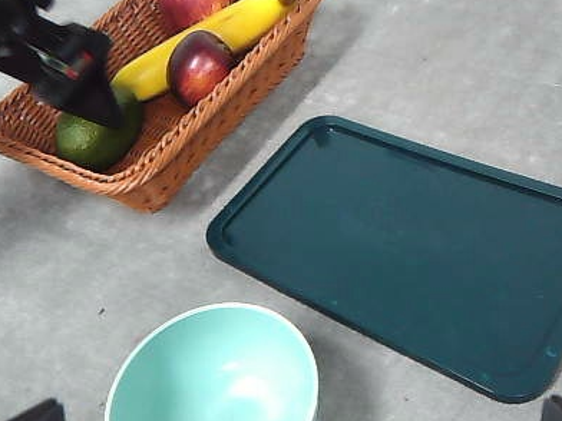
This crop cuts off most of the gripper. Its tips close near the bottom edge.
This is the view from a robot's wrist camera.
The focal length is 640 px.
Robot, how far forward along the gripper's axis is the basket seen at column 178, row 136 from your fingertips? Round it. Tell me briefly. Around 38cm to go.
How much does the wrist need to advance for the fingertips to be even with the dark tray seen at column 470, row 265? Round it. Tell me briefly. Roughly 30cm ahead of the tips.
On which side, left or right, of the fingers is the dark tray? Tell me briefly. From what I can see, right.
